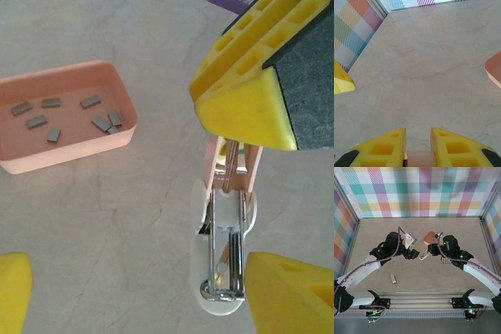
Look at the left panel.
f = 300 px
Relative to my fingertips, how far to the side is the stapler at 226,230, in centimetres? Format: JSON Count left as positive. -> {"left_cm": -4.4}
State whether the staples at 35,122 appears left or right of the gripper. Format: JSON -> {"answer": "left"}
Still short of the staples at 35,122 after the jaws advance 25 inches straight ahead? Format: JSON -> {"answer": false}
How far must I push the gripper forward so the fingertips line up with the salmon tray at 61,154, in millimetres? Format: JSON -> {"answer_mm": 254}
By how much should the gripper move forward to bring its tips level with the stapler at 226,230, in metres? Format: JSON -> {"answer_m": 0.047}
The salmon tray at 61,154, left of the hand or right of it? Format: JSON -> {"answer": "left"}
